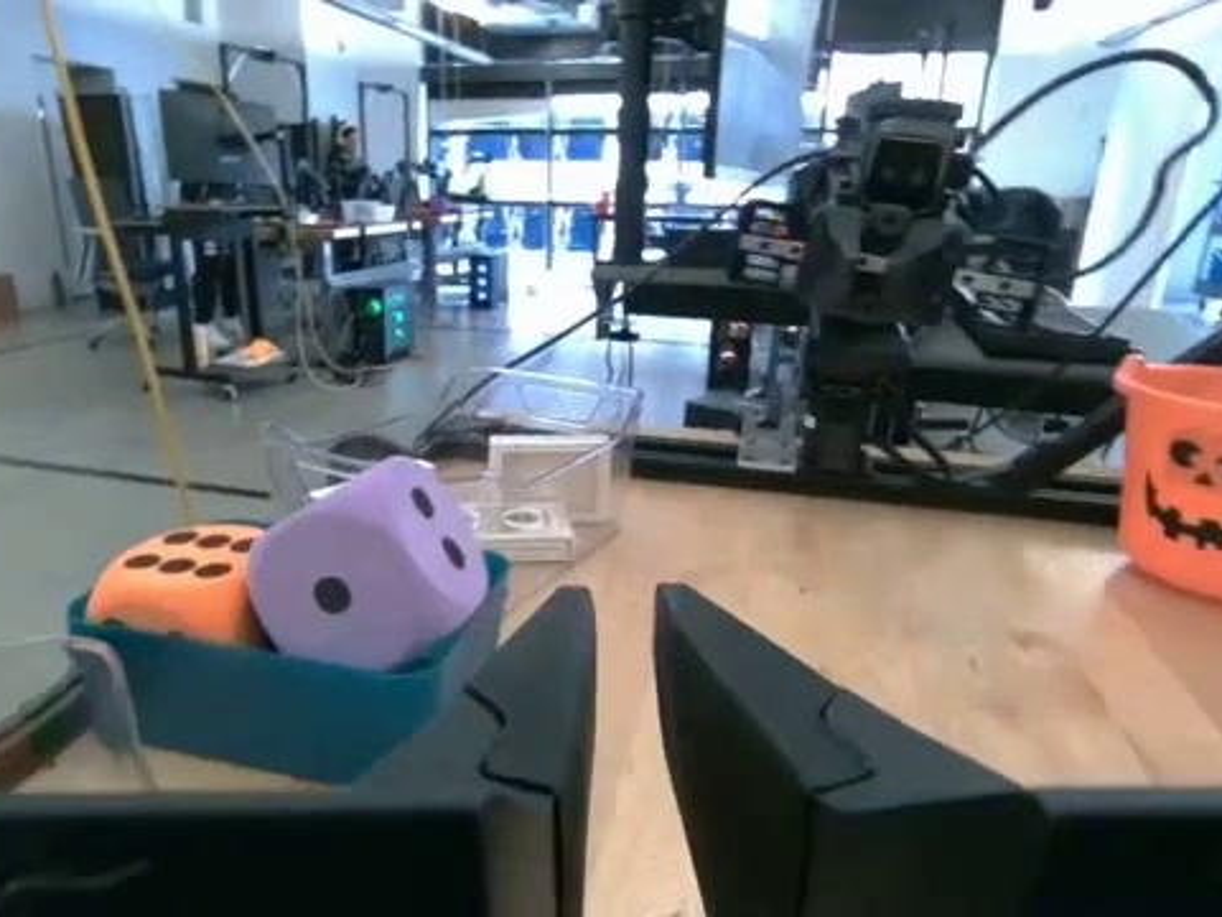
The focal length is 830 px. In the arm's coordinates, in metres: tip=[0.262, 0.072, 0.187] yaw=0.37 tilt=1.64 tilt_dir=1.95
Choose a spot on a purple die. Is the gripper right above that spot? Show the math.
Purple die: pixel (367, 574)
Going straight down, the gripper lands: below the image
Gap right in the image ≈ -0.085 m
Gap up in the image ≈ 0.218 m
Image right, in the arm's axes = (cos(yaw), sin(yaw)) = (cos(0.37), sin(0.37)) = (0.932, 0.362)
Image up, in the arm's axes = (-sin(yaw), cos(yaw)) = (-0.362, 0.932)
Move = gap right · image right + gap up · image up = -0.085 · (0.932, 0.362) + 0.218 · (-0.362, 0.932) = (-0.158, 0.172) m
New position = tip + move = (0.262, 0.072) + (-0.158, 0.172) = (0.104, 0.244) m
Distance to move = √((-0.158)² + 0.172²) = 0.234 m
Lined up (within 0.02 m)? 0.234 ≥ 0.02, so no
